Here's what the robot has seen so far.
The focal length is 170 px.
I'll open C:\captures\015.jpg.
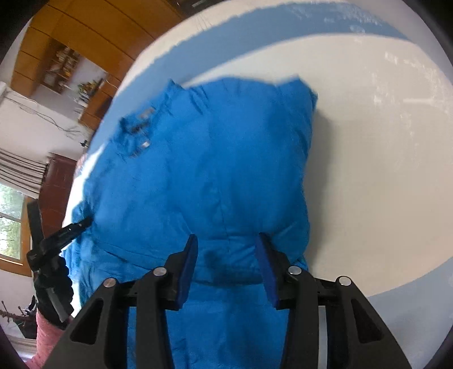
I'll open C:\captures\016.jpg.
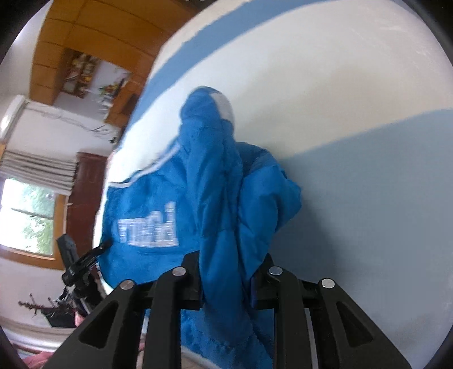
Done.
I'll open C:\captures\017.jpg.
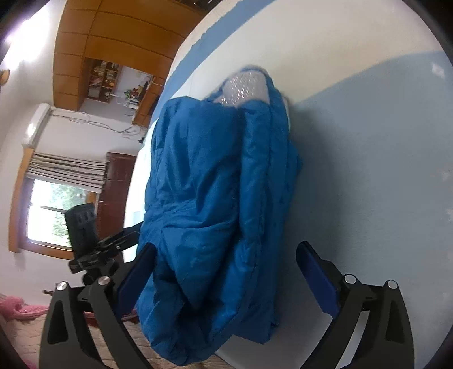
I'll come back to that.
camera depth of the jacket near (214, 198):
97 mm
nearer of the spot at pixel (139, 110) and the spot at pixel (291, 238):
The spot at pixel (291, 238)
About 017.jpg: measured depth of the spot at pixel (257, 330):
108 mm
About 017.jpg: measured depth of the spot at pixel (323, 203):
111 mm
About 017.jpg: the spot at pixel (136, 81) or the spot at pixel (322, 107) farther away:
The spot at pixel (136, 81)
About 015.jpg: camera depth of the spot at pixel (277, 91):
127 mm
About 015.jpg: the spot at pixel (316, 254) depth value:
121 mm
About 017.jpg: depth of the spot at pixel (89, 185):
2047 mm
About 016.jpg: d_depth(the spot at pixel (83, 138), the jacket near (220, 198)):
1938 mm
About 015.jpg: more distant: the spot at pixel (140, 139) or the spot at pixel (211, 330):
The spot at pixel (140, 139)
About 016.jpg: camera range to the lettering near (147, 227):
249 mm
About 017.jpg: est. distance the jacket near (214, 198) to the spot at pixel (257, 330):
114 mm
